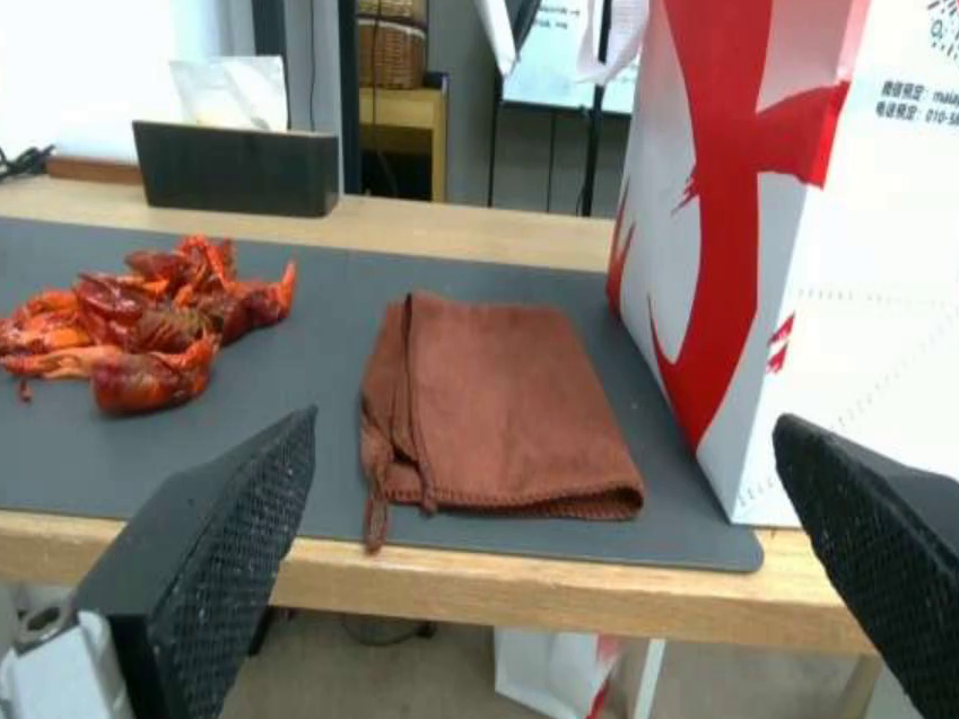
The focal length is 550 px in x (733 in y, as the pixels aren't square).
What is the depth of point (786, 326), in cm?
25.9
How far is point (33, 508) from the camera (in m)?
0.269
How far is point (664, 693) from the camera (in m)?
1.176
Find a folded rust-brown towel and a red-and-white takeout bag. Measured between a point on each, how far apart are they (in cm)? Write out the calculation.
Folded rust-brown towel: pixel (490, 404), depth ~ 35.9 cm
Red-and-white takeout bag: pixel (846, 242), depth ~ 24.9 cm
Difference in the image plane ~ 17.2 cm
Depth difference = 35.9 - 24.9 = 11.0 cm
Total distance = sqrt(difference in the image plane**2 + depth difference**2) = sqrt(17.2**2 + 11.0**2) = 20.4 cm
